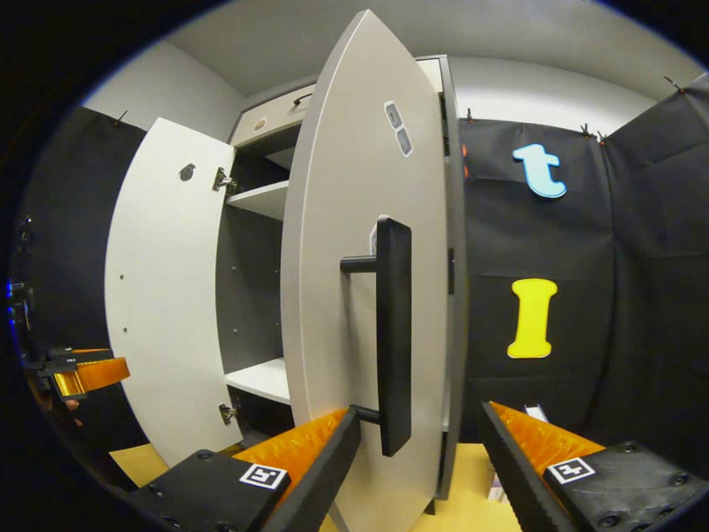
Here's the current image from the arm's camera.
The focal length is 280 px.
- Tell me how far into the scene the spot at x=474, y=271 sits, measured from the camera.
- I'd say 74.7 centimeters.
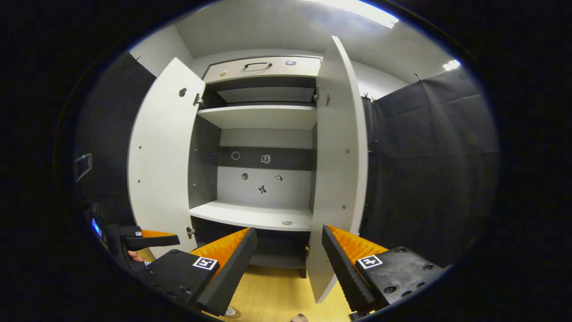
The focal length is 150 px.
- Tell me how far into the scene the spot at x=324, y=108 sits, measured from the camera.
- I'd say 35.1 centimeters.
